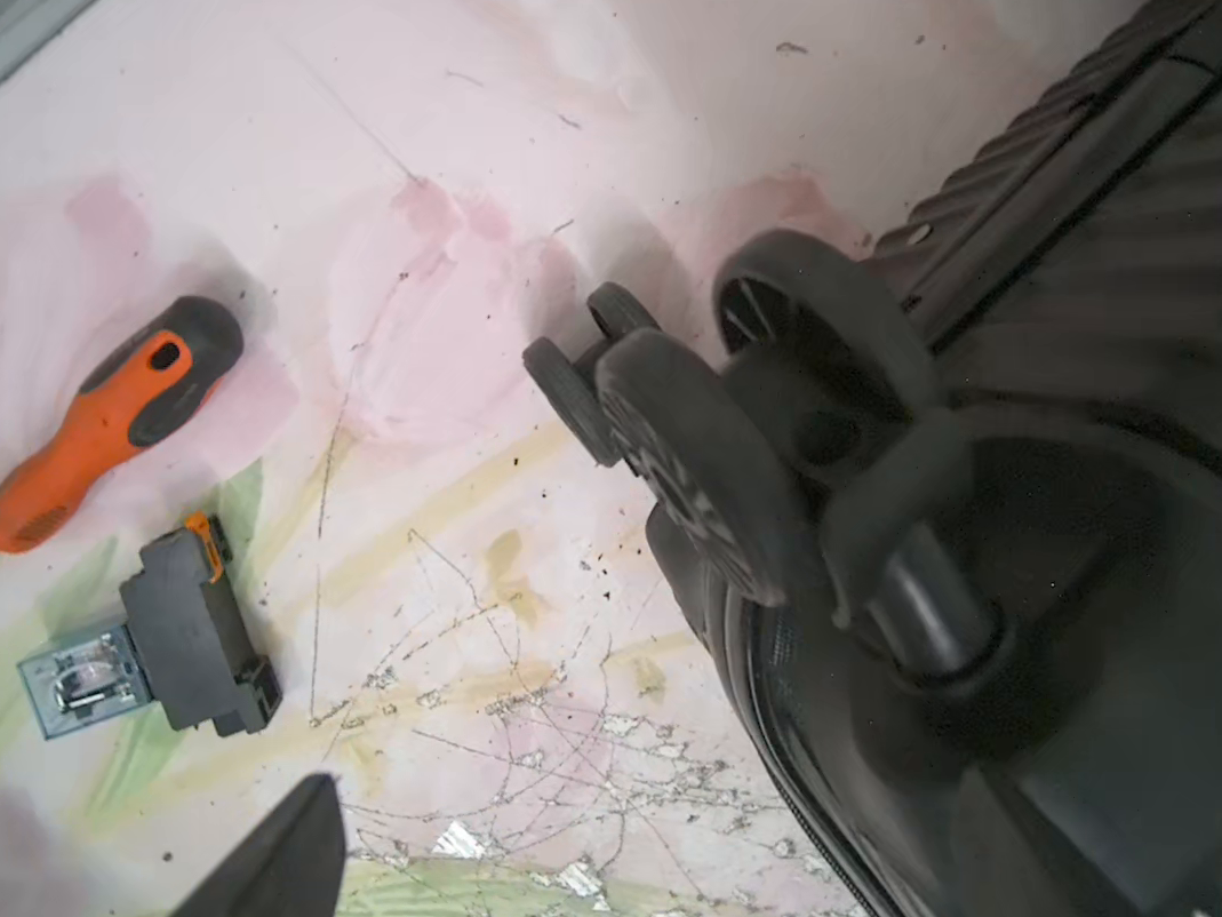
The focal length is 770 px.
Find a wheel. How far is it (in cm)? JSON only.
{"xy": [716, 475], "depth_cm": 12.1}
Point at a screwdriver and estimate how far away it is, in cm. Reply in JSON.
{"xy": [152, 384], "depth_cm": 25.0}
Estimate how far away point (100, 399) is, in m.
0.249
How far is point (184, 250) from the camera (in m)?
0.277
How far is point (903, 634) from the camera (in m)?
0.126
